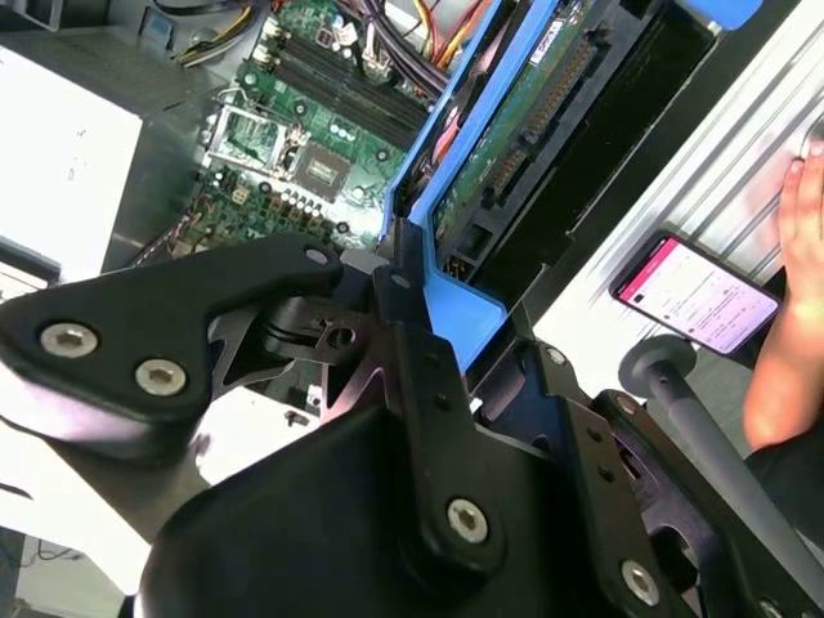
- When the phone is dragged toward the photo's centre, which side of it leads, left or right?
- left
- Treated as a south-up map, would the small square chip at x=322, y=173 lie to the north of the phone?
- no
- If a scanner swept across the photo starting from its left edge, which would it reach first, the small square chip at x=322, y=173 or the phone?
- the small square chip
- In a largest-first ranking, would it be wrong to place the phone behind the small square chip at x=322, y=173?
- yes
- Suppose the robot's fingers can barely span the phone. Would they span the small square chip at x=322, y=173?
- yes
